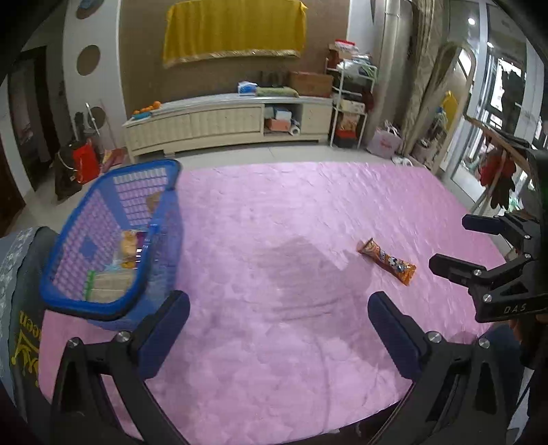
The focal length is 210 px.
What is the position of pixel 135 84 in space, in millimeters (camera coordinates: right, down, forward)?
(-1198, -1231, 1147)

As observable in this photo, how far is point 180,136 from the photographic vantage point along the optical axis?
1.339 m

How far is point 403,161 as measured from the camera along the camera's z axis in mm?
1569

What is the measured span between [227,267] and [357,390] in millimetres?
248

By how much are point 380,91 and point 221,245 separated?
182.4cm

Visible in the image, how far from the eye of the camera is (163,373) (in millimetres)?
182

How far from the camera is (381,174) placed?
53.9cm

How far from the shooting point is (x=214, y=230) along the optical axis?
1.166 ft

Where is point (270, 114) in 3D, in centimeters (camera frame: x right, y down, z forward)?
(-5.0, -88.4, 144.4)

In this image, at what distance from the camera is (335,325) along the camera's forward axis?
247 millimetres

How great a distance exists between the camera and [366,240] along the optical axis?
1.166ft

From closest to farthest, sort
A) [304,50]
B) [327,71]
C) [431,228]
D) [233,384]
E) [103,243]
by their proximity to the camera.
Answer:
1. [233,384]
2. [103,243]
3. [431,228]
4. [304,50]
5. [327,71]

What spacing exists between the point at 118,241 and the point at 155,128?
4.385 ft

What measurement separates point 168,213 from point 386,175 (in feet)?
1.844

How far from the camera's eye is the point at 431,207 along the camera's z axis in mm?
446

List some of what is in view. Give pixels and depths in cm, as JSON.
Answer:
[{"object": "blue plastic lattice basket", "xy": [102, 239], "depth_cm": 26.2}]

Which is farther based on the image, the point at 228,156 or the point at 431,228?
the point at 228,156

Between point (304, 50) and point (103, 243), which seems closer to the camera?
point (103, 243)
